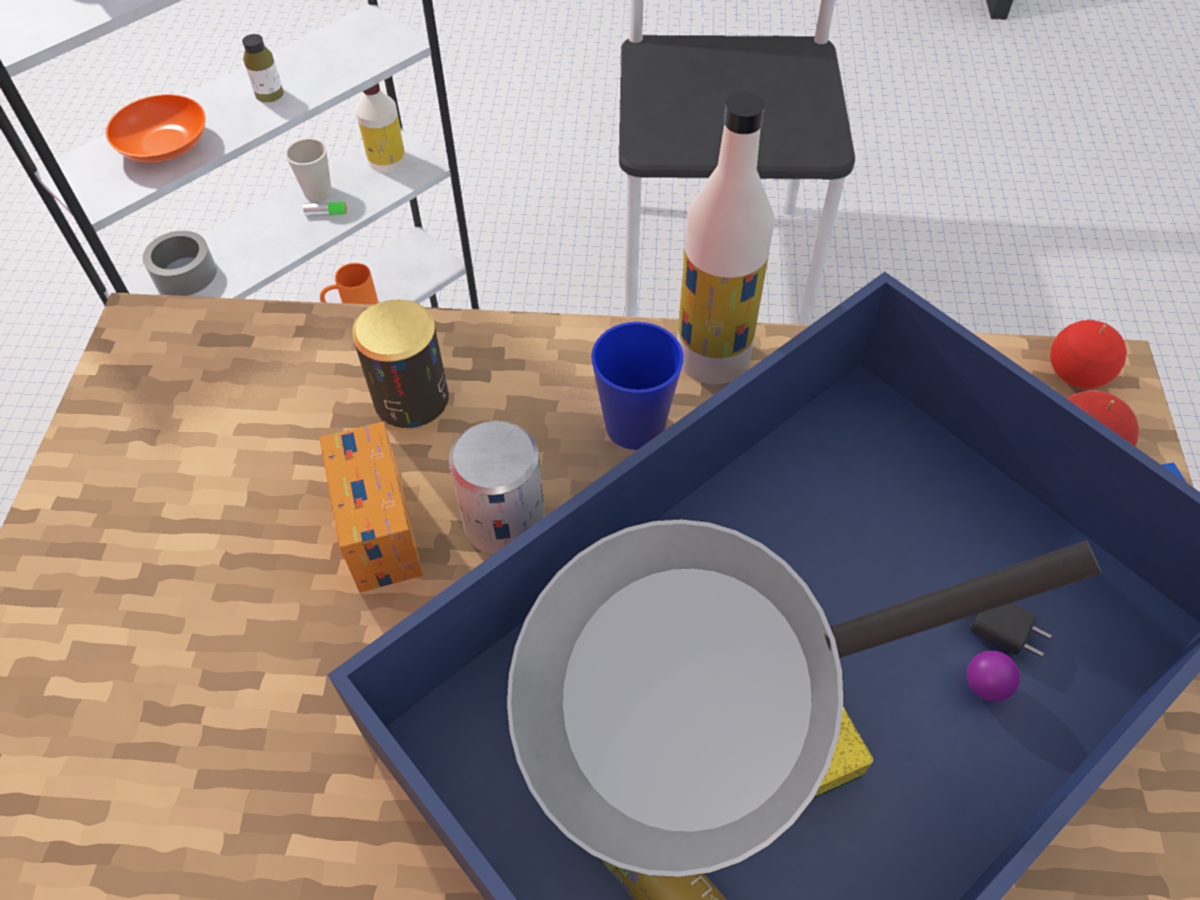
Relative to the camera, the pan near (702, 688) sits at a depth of 73.7 cm.
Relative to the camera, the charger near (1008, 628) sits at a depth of 84.1 cm.
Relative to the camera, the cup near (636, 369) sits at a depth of 97.1 cm.
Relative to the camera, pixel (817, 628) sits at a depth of 69.2 cm.
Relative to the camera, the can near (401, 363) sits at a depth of 90.9 cm.
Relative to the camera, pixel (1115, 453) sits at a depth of 83.5 cm.
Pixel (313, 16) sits 296.1 cm from the camera.
